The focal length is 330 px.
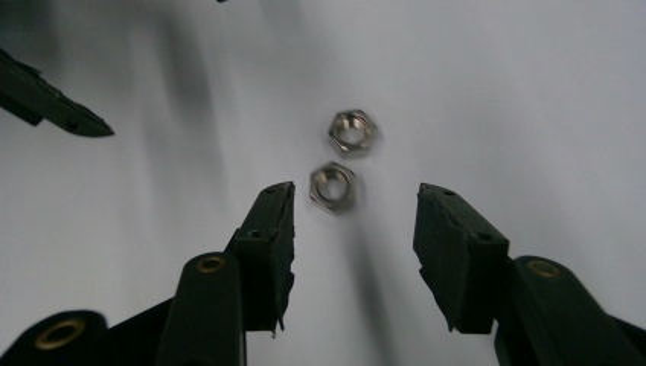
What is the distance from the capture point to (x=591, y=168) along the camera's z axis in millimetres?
157

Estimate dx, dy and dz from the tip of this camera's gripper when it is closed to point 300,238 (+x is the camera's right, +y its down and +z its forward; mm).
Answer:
(-19, 21, 49)

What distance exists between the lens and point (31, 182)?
18.5 cm

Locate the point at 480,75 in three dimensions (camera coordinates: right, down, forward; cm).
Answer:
(8.4, -5.7, 17.6)

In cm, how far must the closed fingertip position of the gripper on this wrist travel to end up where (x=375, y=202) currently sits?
5.3

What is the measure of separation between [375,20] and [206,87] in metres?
0.10

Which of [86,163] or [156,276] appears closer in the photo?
[156,276]

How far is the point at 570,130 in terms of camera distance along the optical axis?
0.16 metres

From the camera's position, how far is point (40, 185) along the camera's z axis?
0.18m

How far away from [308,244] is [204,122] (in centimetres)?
9.0

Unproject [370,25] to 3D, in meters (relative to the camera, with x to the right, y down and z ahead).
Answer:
(0.028, -0.091, 0.191)

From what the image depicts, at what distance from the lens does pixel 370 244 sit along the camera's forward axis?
0.16 m

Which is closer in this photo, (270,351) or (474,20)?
(270,351)

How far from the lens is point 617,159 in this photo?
0.515 feet

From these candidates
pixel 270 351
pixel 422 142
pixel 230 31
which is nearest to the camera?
pixel 270 351

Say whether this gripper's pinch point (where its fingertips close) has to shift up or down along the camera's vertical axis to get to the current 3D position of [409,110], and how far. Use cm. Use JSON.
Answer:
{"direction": "up", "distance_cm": 4.4}

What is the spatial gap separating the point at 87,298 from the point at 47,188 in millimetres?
68

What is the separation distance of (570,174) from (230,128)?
17.2 centimetres

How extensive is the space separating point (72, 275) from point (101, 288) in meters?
0.02

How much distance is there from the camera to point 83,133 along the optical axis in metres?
0.12

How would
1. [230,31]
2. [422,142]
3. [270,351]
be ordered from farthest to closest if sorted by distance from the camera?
[230,31]
[422,142]
[270,351]

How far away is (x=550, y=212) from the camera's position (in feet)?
0.50

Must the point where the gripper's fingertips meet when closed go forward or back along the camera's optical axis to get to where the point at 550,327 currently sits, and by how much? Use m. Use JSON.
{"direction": "back", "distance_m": 0.061}

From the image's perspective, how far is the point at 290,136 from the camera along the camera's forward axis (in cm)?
17.7

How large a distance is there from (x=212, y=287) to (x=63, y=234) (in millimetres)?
164

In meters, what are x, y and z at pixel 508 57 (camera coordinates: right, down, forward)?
(0.100, -0.068, 0.177)
